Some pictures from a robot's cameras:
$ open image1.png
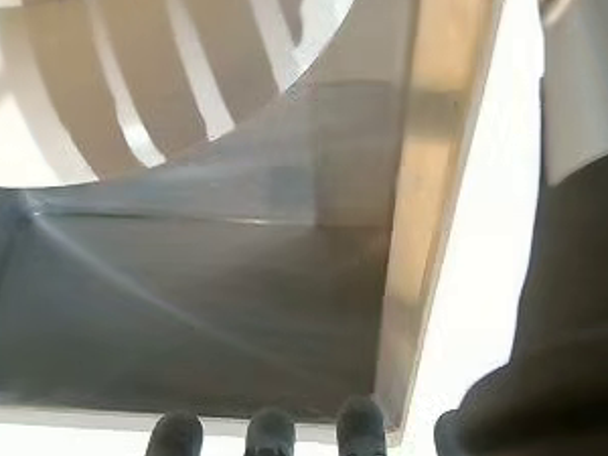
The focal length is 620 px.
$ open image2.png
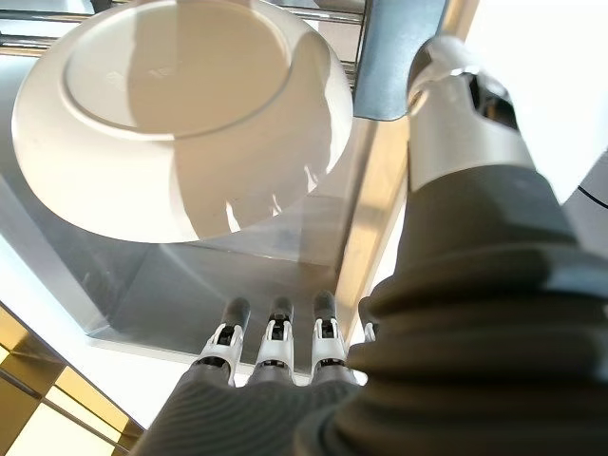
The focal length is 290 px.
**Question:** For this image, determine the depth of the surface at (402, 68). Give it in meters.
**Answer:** 0.155 meters, roughly.

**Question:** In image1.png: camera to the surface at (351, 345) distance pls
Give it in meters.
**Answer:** It's about 0.482 meters away.

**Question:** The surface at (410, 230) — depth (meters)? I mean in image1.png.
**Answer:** Roughly 0.312 meters from the viewpoint.

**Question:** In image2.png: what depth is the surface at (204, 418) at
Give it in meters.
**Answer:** About 0.059 meters.

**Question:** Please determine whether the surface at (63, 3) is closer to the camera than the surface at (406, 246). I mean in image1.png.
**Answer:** Yes.

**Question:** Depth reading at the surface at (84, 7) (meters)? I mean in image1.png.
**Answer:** I'd estimate 0.146 meters.

